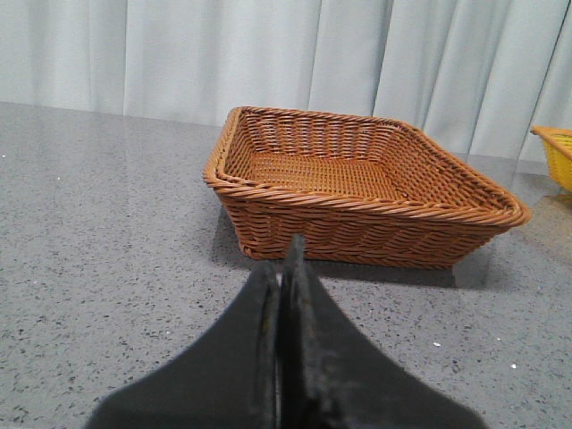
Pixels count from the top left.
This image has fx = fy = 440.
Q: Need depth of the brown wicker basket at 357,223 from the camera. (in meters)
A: The estimated depth of the brown wicker basket at 357,223 from the camera is 0.31 m.
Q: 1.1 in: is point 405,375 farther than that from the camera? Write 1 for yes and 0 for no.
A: 1
